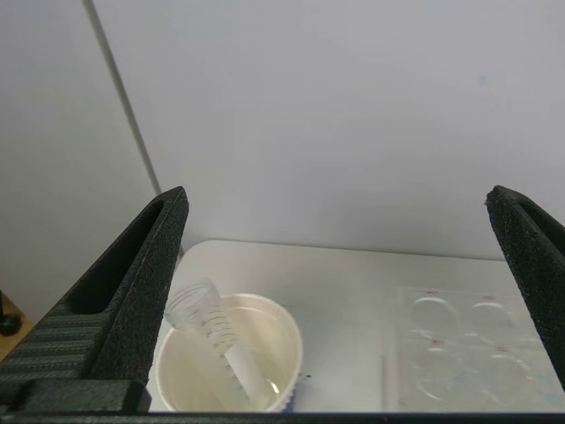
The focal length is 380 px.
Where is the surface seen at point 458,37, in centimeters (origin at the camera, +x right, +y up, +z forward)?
(11.2, 11.1, 23.2)

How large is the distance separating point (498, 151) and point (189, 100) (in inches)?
9.53

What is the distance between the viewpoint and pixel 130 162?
359 mm

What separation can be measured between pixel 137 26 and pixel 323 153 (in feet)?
0.53

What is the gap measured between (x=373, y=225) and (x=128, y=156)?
0.23 m

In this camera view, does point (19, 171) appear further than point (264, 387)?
Yes

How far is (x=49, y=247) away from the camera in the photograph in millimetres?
542

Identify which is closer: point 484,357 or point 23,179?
point 484,357

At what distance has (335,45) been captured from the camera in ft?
0.82

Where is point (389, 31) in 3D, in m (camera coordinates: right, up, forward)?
(0.069, 0.116, 0.238)

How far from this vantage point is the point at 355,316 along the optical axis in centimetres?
32.8

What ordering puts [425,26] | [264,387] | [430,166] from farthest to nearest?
[430,166] → [425,26] → [264,387]

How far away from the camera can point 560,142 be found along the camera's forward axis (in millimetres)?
267

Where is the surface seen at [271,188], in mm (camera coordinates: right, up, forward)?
(-9, 22, 345)

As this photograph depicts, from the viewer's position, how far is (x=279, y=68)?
26.7 centimetres

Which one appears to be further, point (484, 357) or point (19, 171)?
point (19, 171)

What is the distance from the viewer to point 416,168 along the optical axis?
11.97 inches

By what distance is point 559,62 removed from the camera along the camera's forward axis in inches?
9.07

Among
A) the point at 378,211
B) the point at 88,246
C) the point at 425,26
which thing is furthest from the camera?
the point at 88,246

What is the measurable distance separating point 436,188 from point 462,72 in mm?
101

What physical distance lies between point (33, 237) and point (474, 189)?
0.55 meters

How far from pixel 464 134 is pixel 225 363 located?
230 mm

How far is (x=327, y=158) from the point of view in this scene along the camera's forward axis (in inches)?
12.29
